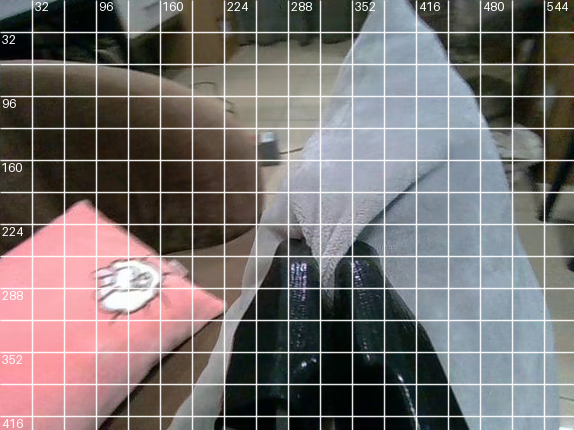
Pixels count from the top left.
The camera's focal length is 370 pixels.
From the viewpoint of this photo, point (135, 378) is 37 centimetres away.
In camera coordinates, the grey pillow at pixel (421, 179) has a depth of 11 centimetres.
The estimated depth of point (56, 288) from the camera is 38 centimetres.
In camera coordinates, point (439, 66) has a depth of 16 centimetres.
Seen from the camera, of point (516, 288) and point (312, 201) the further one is point (516, 288).
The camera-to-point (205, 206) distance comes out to 55 centimetres.
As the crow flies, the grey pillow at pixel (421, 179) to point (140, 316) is 36 centimetres.
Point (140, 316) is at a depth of 39 centimetres.
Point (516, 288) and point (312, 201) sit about 8 centimetres from each other.
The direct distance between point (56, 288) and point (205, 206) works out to 23 centimetres.
